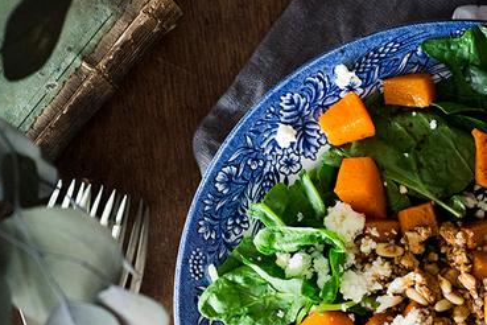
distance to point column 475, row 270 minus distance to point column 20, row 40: 19 centimeters
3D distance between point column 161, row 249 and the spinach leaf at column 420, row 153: 13 centimeters
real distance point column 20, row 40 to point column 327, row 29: 27 centimeters
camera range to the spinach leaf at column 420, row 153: 69 centimeters
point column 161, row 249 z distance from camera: 74 centimeters
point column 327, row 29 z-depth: 73 centimeters
